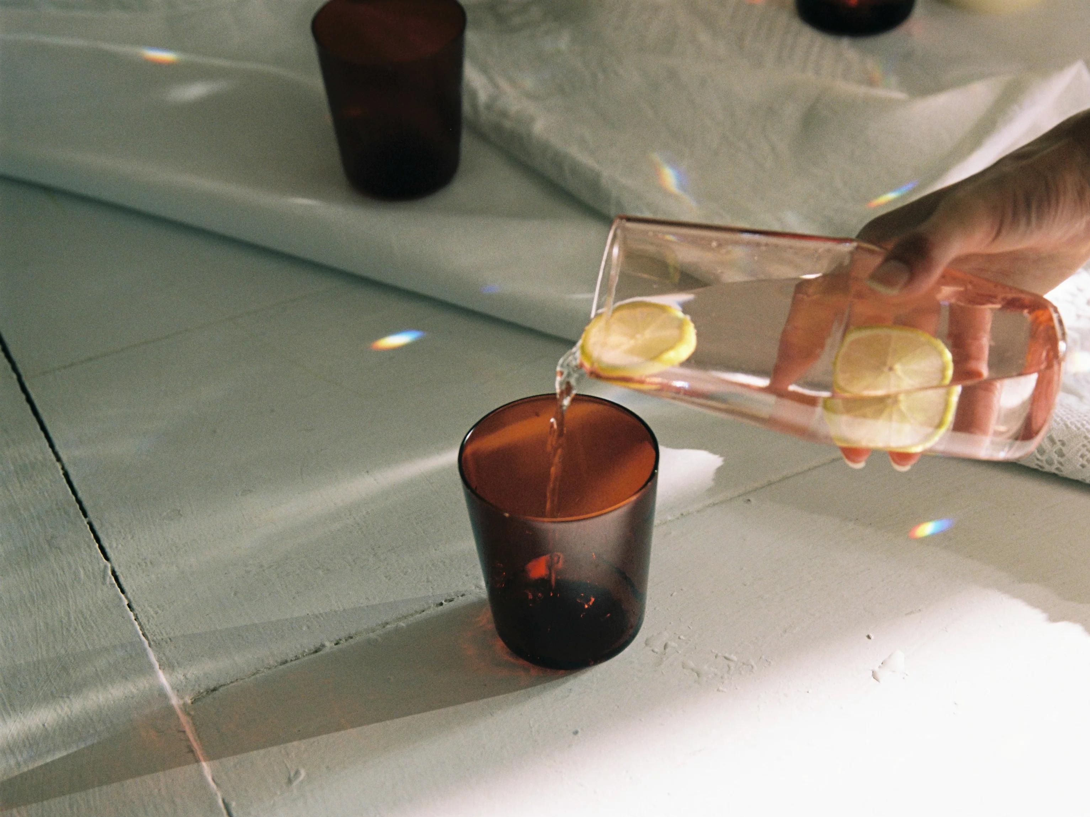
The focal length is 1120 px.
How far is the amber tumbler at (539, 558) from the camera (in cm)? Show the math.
Edges: (554, 397), (556, 669)
Physical span: about 12.9 cm
Apparent span = sqrt((556 - 554)^2 + (669 - 397)^2) = 272 px
Distance = focal length * physical span / apparent span = 1120 * 12.9 / 272 = 53.1 cm
